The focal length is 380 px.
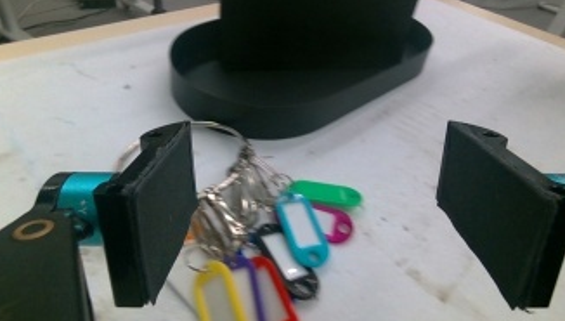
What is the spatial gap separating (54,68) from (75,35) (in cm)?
9.5

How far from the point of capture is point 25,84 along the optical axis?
0.983 feet

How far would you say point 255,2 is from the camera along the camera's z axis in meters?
0.316

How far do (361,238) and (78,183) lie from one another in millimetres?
173

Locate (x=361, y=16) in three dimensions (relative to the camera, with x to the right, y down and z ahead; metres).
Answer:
(0.074, -0.136, 0.348)

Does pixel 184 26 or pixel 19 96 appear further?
pixel 184 26

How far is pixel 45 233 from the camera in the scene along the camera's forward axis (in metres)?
0.066

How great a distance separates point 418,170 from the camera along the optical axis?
0.905 ft

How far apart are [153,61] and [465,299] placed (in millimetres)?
310

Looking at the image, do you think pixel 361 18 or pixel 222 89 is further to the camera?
pixel 361 18

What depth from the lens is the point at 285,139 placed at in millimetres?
284

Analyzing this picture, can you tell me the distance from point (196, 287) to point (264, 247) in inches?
1.63

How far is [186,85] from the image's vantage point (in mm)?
273

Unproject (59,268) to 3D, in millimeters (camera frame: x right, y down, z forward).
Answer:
(-34, 16, 58)

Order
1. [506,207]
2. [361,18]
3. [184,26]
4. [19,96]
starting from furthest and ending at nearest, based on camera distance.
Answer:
[184,26], [361,18], [19,96], [506,207]

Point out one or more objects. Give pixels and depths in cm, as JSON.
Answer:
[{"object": "tags", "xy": [281, 254], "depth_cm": 20.3}]

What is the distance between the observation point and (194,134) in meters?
0.276

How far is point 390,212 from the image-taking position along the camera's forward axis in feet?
0.794
